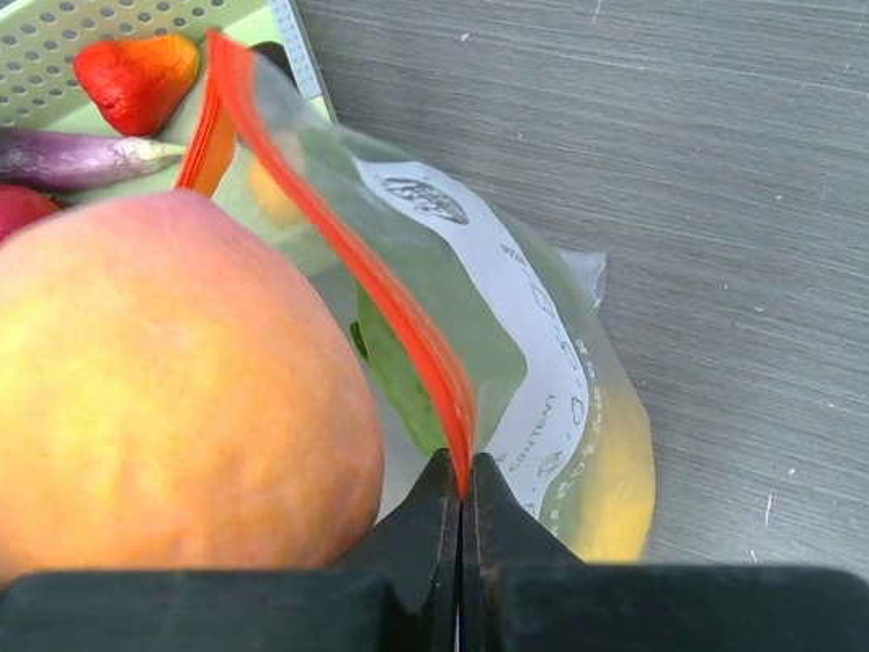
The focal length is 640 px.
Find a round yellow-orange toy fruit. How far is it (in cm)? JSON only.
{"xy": [165, 406], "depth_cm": 8.2}
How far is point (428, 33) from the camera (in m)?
0.41
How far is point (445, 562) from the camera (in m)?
0.09
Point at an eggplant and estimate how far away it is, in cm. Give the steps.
Position in the image: (49, 160)
Edges: (68, 192), (72, 133)
Apparent size = √((72 - 68)² + (192 - 133)²) = 59 px
True size ≈ 3.8 cm
Depth = focal length · true size / apparent size = 640 · 3.8 / 59 = 41.2 cm
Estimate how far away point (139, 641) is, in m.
0.03
